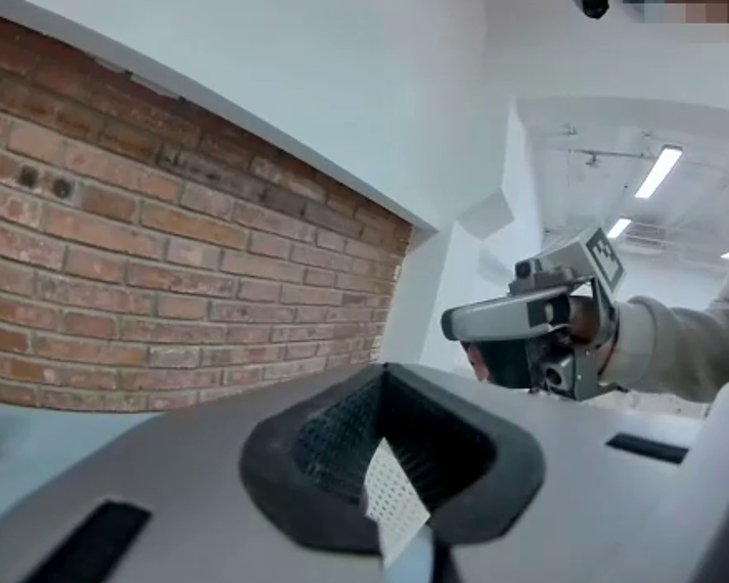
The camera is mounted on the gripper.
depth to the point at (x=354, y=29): 40 cm
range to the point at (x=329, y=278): 79 cm
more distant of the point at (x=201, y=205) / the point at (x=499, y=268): the point at (x=499, y=268)
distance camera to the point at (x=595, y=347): 16 cm
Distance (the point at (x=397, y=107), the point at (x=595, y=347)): 73 cm
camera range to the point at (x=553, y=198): 357 cm
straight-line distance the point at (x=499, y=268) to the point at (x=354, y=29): 216 cm
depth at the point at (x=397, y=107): 59 cm
